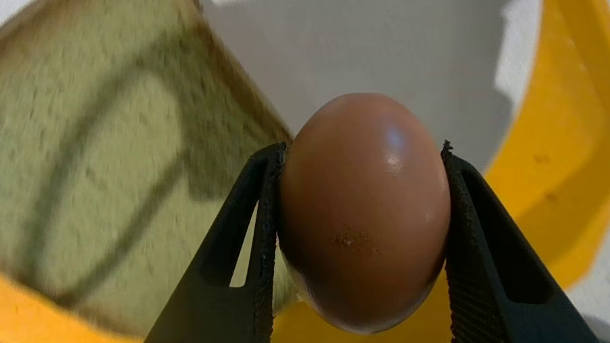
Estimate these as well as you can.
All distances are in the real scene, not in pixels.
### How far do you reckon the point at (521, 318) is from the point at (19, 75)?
Around 13.3 cm

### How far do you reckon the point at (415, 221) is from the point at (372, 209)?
Around 1.0 cm

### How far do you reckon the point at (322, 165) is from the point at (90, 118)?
Around 7.7 cm

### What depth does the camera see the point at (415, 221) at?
Around 8.8 cm

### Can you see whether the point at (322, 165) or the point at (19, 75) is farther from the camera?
The point at (19, 75)

